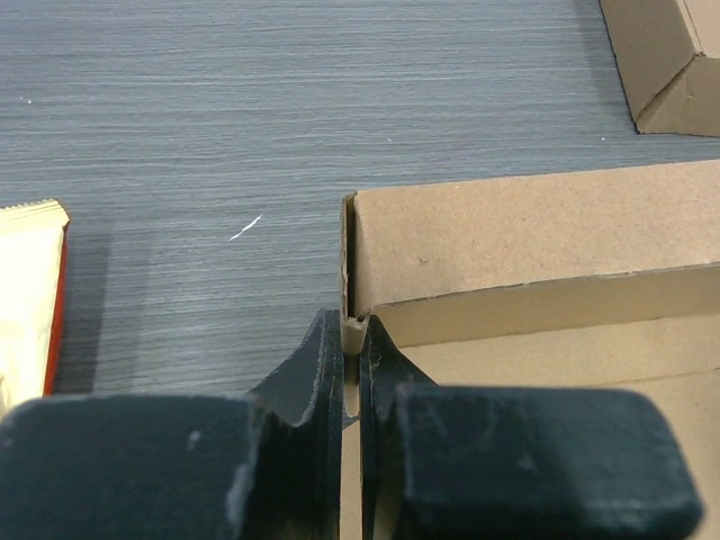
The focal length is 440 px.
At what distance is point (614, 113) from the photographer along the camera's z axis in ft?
1.057

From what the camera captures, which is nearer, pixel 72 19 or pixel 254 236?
pixel 254 236

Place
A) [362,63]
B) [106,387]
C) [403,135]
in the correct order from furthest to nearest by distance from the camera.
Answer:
1. [362,63]
2. [403,135]
3. [106,387]

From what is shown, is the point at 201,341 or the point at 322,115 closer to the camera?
the point at 201,341

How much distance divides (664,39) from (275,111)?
263 millimetres

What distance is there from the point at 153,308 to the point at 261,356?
66mm

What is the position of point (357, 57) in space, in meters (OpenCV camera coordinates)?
(-0.003, -0.158, 0.325)

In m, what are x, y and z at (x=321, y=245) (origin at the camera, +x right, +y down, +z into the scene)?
(-0.024, -0.016, 0.266)

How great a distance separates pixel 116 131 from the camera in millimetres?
286

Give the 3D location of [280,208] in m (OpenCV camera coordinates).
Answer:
(-0.050, -0.039, 0.273)

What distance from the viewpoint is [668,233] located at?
0.140 meters

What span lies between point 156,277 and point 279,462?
0.235 meters

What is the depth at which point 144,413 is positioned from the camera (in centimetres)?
3.4

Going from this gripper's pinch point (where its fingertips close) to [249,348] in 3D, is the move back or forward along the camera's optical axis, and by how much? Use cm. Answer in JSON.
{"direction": "forward", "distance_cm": 9.0}

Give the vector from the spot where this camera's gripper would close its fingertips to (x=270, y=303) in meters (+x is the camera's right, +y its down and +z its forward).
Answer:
(-0.048, -0.001, 0.101)

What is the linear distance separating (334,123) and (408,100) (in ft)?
0.187

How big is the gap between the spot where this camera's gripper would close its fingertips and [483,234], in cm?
5.2

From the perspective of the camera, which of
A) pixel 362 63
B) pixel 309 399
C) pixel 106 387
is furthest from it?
pixel 362 63

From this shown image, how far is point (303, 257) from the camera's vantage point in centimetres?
26.2

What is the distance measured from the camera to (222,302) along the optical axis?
0.248 metres

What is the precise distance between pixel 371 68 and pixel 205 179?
0.481 feet

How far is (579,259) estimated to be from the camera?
0.136 m

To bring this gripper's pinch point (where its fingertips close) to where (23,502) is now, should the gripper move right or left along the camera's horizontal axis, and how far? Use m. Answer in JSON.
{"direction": "left", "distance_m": 0.019}

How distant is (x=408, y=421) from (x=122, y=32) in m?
0.383

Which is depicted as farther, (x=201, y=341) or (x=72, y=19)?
(x=72, y=19)

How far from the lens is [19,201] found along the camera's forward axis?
0.861 ft

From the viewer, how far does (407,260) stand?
5.21 inches
